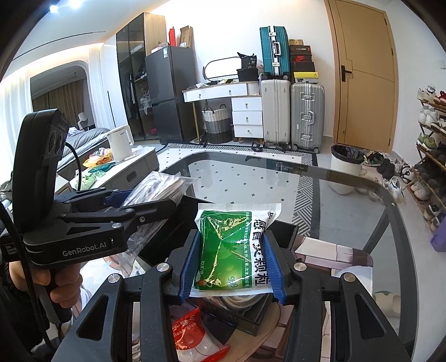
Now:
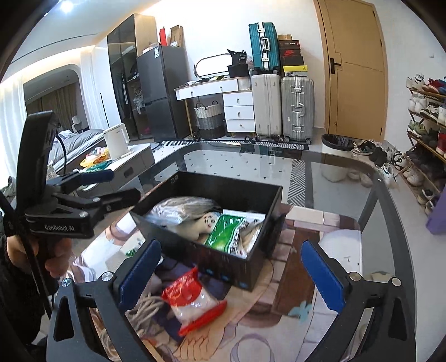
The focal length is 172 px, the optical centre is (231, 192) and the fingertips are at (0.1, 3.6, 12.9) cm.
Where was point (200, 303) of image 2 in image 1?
[202, 348]
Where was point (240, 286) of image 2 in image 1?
[245, 331]
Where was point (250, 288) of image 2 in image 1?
[256, 334]
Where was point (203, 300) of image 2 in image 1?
[206, 345]
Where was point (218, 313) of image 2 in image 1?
[220, 357]
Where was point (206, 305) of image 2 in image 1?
[208, 350]
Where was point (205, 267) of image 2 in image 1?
[208, 311]
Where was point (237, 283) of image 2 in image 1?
[241, 329]
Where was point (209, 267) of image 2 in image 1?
[212, 313]
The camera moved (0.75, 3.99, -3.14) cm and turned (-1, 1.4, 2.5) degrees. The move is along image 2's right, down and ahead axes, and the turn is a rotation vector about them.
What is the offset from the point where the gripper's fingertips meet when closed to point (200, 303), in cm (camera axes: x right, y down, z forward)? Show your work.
Same point in image 1: (202, 348)
Lens distortion: too large to triangulate
Estimated depth ≈ 14.6 cm
Right of the camera ≈ -3.2 cm
Down from the camera ≈ 11.2 cm
From the fingertips = (right, down, depth) - fingertips = (-3.2, 11.2, 14.6) - (0.1, 3.6, 12.9) = (-3.3, 7.6, 1.7) cm
Between the fingers? no
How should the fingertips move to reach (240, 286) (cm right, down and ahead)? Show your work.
Same point in image 1: (245, 331)
Lens distortion: too large to triangulate
Estimated depth ≈ 17.2 cm
Right of the camera ≈ 1.1 cm
Down from the camera ≈ 10.5 cm
From the fingertips = (right, down, depth) - fingertips = (1.1, 10.5, 17.2) - (0.1, 3.6, 12.9) = (1.0, 6.9, 4.3) cm
Between the fingers? no
